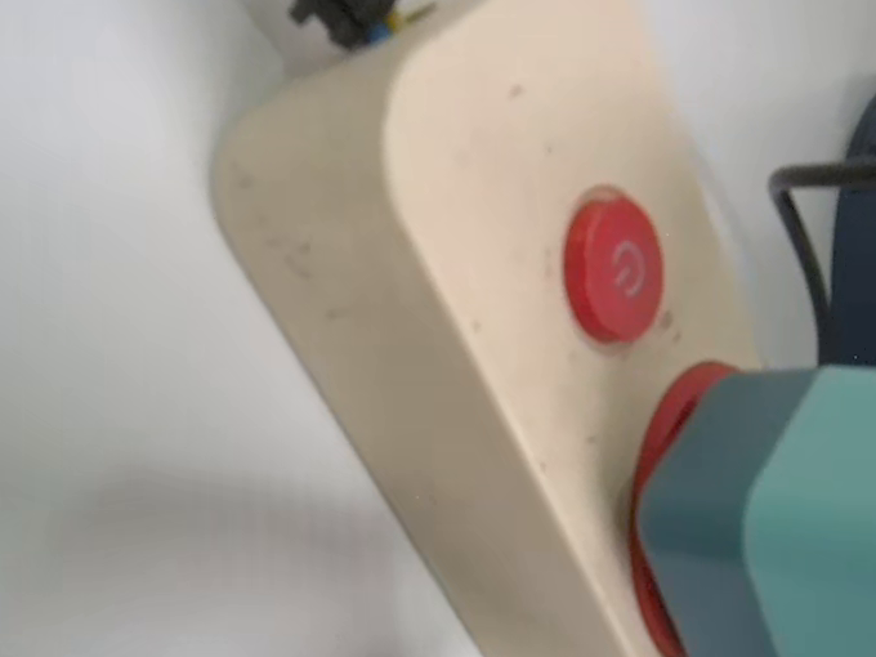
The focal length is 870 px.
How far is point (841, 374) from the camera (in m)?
0.090
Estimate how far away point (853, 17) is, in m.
0.219
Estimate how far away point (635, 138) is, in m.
0.099
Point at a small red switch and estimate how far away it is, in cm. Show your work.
Location: (615, 255)
Opposite edges: (613, 191), (613, 343)
Apparent span = 343 - 191 = 152 px
True span: about 1.5 cm
Distance from the camera = focal length * true span / apparent span = 870 * 1.5 / 152 = 8.6 cm
